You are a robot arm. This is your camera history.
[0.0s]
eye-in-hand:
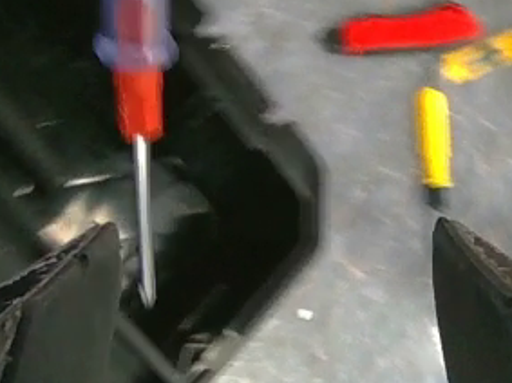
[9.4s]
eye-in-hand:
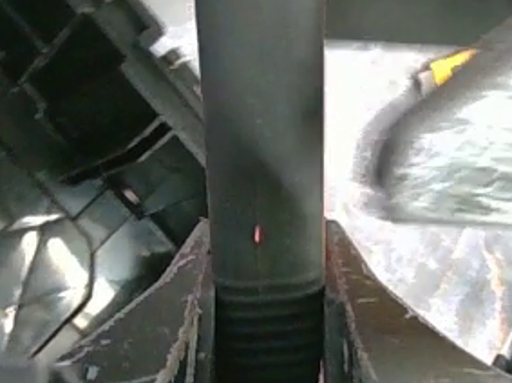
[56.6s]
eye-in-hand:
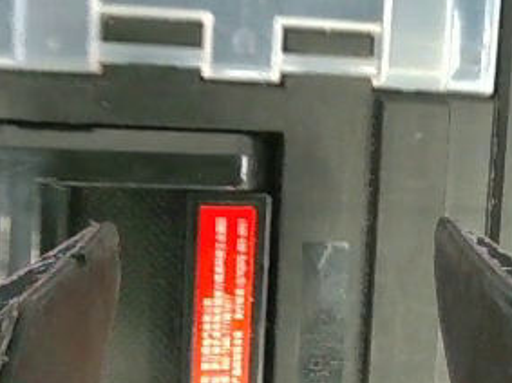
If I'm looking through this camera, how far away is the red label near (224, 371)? 19.0 centimeters
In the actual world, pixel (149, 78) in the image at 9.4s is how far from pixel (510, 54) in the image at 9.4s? 25.7 centimeters
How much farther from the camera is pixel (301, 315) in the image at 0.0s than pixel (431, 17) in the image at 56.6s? 33.5 centimeters
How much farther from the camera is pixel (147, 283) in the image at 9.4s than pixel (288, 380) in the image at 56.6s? 22.6 centimeters
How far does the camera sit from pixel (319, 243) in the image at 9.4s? 10.2 centimeters
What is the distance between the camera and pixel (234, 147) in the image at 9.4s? 9.3 centimeters
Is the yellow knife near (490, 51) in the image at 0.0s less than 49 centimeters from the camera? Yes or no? No
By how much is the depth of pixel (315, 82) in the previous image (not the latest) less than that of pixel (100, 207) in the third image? 9.8 centimeters
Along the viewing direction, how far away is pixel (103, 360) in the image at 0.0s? 13.8 centimeters
